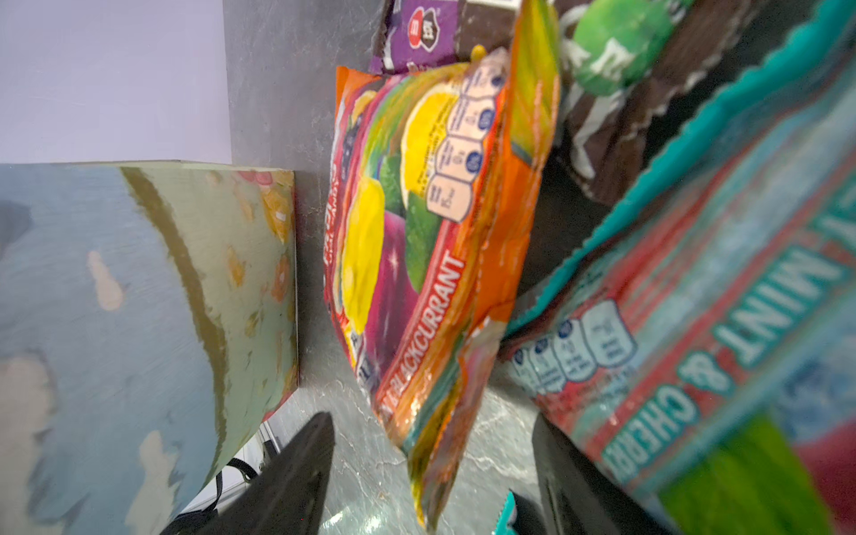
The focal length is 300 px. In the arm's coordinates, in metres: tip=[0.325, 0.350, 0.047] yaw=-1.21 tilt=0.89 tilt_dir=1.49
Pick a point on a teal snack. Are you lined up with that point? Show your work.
Teal snack: at (694, 301)
Going straight down, the gripper lands at: (431, 431)
Error right in the image ≈ 0.058 m
Error up in the image ≈ 0.050 m
Image right, in the arm's axes = (cos(yaw), sin(yaw)) = (cos(-1.21), sin(-1.21)) = (0.353, -0.936)
Image up, in the arm's axes = (-sin(yaw), cos(yaw)) = (0.936, 0.353)
Move = error right · image right + error up · image up = 0.058 · (0.353, -0.936) + 0.050 · (0.936, 0.353) = (0.067, -0.037) m
Target = tip + move = (0.325, 0.350) + (0.067, -0.037) = (0.392, 0.313) m
Distance to move = √(0.067² + (-0.037)²) = 0.077 m
Lined up (within 0.02 m)? 0.077 ≥ 0.02, so no
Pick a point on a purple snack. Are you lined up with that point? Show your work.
Purple snack: at (422, 28)
Going straight down, the gripper lands at: (431, 431)
Error right in the image ≈ -0.022 m
Error up in the image ≈ 0.124 m
Image right, in the arm's axes = (cos(yaw), sin(yaw)) = (cos(-1.21), sin(-1.21)) = (0.353, -0.936)
Image up, in the arm's axes = (-sin(yaw), cos(yaw)) = (0.936, 0.353)
Move = error right · image right + error up · image up = -0.022 · (0.353, -0.936) + 0.124 · (0.936, 0.353) = (0.108, 0.064) m
Target = tip + move = (0.325, 0.350) + (0.108, 0.064) = (0.433, 0.414) m
Distance to move = √(0.108² + 0.064²) = 0.126 m
Lined up (within 0.02 m)? 0.126 ≥ 0.02, so no
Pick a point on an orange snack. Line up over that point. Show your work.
Orange snack: at (430, 222)
Going straight down, the gripper lands at: (431, 431)
Error right in the image ≈ 0.011 m
Error up in the image ≈ 0.061 m
Image right, in the arm's axes = (cos(yaw), sin(yaw)) = (cos(-1.21), sin(-1.21)) = (0.353, -0.936)
Image up, in the arm's axes = (-sin(yaw), cos(yaw)) = (0.936, 0.353)
Move = error right · image right + error up · image up = 0.011 · (0.353, -0.936) + 0.061 · (0.936, 0.353) = (0.061, 0.011) m
Target = tip + move = (0.325, 0.350) + (0.061, 0.011) = (0.386, 0.361) m
Distance to move = √(0.061² + 0.011²) = 0.062 m
Lined up before moving (within 0.02 m)? 0.062 ≥ 0.02, so no
